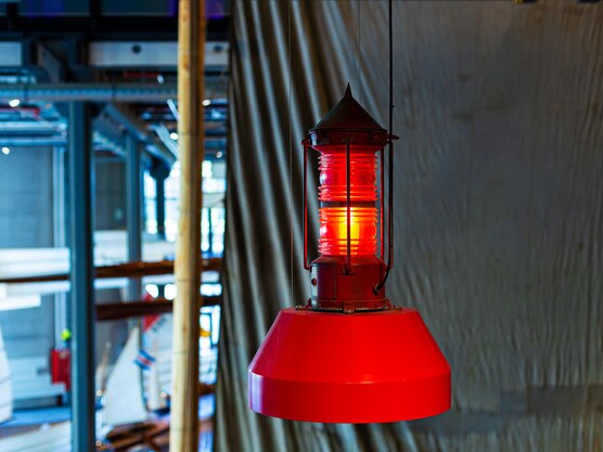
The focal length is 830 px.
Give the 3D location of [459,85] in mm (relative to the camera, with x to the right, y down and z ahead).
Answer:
(469, -419, 2462)

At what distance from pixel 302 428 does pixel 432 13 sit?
129 centimetres

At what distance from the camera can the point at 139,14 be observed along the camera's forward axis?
17.0 ft

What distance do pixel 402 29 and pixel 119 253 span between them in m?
12.4

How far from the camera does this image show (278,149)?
2.50 metres

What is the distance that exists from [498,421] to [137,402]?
9.89 m

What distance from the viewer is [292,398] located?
3.38ft

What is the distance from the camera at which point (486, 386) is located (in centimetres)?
243

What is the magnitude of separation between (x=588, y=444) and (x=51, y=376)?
12428mm

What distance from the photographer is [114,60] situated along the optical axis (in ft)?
18.3

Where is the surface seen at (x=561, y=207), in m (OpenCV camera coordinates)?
(0.76, -0.05, 2.44)

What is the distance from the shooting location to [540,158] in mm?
2435

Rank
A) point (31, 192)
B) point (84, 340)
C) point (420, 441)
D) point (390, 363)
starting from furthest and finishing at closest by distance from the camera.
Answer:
point (31, 192)
point (84, 340)
point (420, 441)
point (390, 363)

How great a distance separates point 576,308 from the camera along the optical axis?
2435mm

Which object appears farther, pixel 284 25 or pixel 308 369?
pixel 284 25

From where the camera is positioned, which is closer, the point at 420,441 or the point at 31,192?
the point at 420,441

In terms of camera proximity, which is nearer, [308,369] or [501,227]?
[308,369]

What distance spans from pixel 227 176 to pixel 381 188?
54.5 inches

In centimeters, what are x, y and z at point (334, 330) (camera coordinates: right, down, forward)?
(4, 13, 106)

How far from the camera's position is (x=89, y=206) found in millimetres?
6272

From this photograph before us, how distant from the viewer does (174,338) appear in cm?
229

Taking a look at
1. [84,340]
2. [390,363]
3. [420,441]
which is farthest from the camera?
[84,340]

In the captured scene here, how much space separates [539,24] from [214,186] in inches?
534
